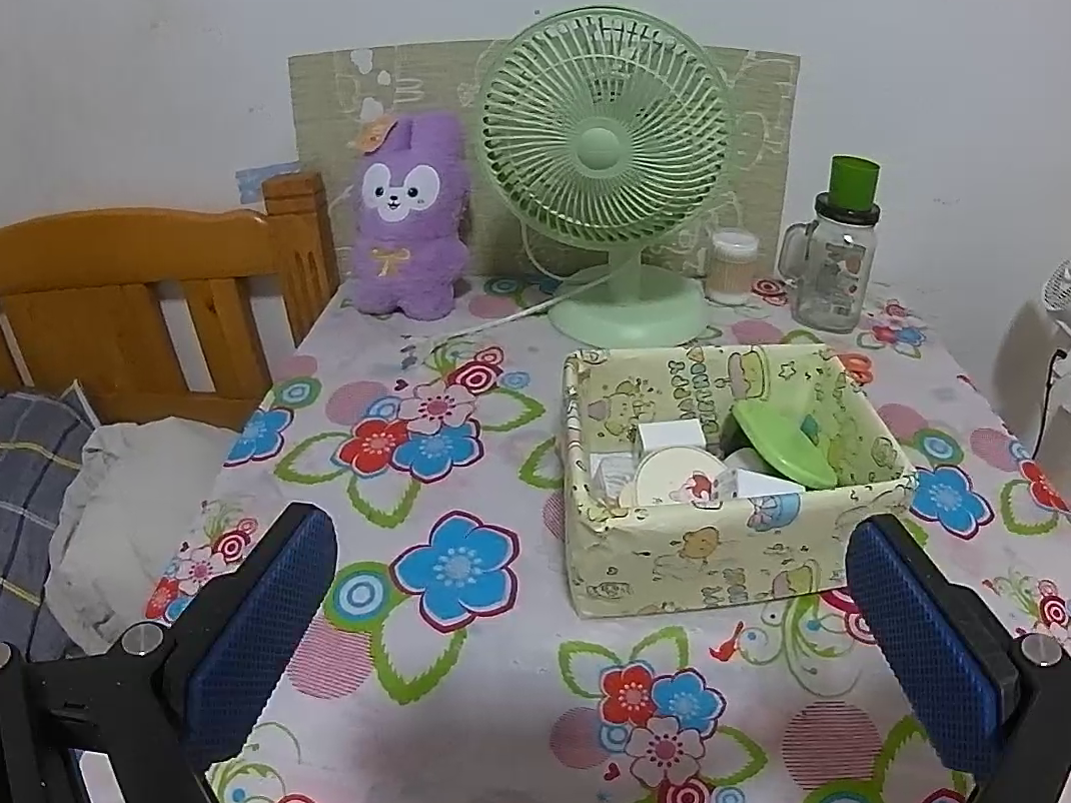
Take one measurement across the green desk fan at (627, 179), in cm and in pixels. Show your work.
True span ≈ 20.2 cm
Endpoints: (480, 160), (712, 191)
Span in pixels = √((712 - 480)² + (191 - 160)²) = 234 px
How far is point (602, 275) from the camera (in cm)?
63.5
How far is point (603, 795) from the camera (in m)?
0.24
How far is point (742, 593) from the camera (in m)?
0.34
